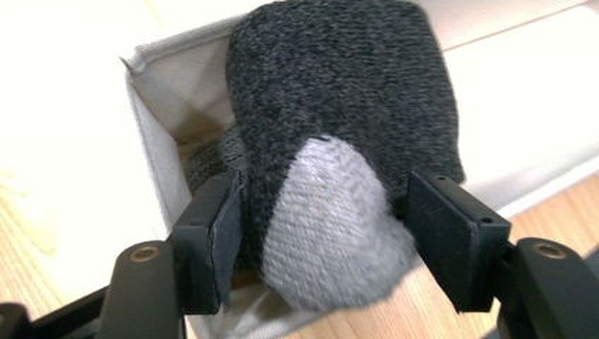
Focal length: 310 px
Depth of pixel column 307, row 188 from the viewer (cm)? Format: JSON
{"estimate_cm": 10.4}
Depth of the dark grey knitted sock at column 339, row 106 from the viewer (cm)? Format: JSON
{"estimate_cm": 11.4}
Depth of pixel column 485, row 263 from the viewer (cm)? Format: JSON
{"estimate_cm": 6.9}
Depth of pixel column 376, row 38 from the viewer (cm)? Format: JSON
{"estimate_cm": 13.0}
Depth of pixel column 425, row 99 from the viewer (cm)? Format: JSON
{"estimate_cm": 13.4}
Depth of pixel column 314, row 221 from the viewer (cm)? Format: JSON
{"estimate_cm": 10.2}
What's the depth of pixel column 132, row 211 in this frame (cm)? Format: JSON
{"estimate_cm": 18.3}
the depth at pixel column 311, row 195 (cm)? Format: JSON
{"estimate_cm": 10.3}
